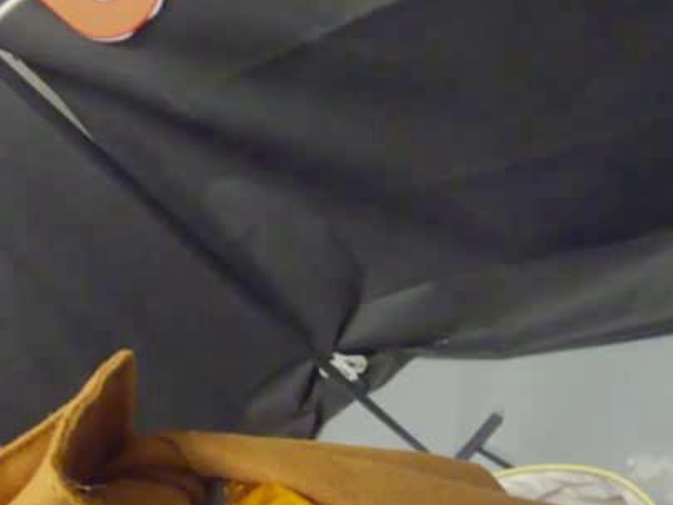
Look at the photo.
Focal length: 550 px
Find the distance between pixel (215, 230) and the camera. 98.3 centimeters, roughly.
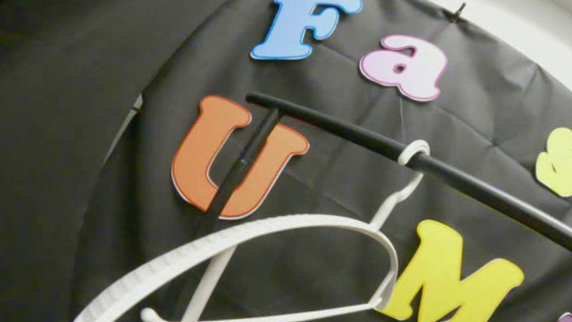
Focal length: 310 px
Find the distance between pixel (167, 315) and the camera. 31.0 centimeters, roughly.
